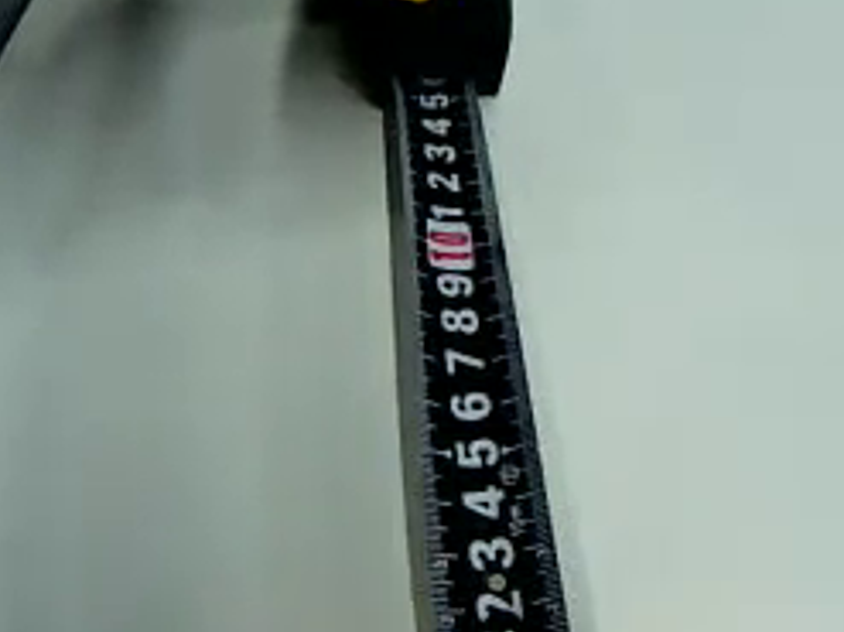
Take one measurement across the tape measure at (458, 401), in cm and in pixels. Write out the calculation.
True span ~ 2.5 cm
Endpoints: (404, 411), (528, 390)
Apparent span = sqrt((528 - 404)**2 + (411 - 390)**2) = 126 px
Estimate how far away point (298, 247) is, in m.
0.175
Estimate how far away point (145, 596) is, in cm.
13.2
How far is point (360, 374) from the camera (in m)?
0.158
